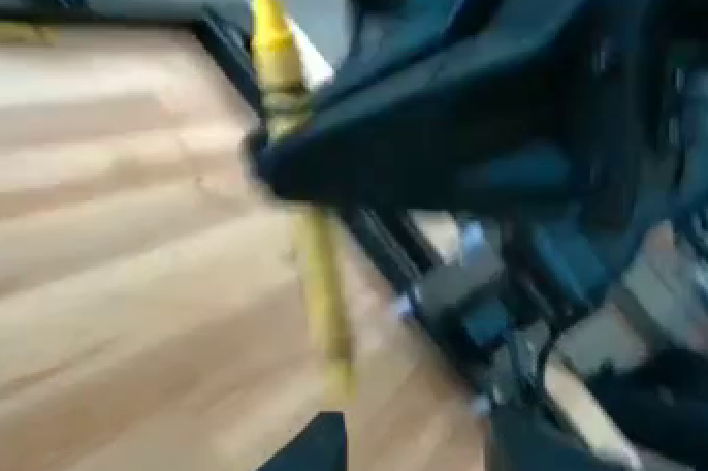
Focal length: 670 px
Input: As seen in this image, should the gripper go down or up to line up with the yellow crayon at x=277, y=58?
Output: Up
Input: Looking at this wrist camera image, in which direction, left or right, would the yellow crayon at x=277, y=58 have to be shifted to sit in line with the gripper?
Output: Right
